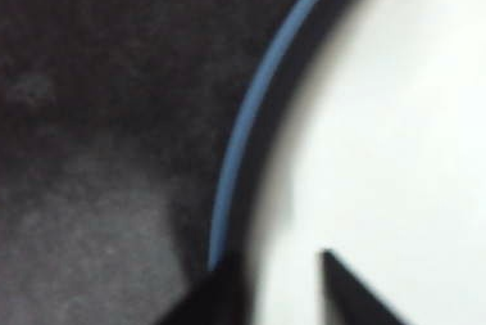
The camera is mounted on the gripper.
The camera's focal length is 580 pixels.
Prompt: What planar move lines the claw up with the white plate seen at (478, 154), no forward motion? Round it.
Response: Right 5 cm, up 1 cm

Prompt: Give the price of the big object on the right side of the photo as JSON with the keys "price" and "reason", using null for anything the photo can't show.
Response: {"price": null, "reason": "The photo can't show what the object cost."}

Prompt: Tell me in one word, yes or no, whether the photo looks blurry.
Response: Yes

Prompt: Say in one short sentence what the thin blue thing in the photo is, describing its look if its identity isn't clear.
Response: It's a thin, curved blue strip or band, though exactly what it belongs to isn't clear.

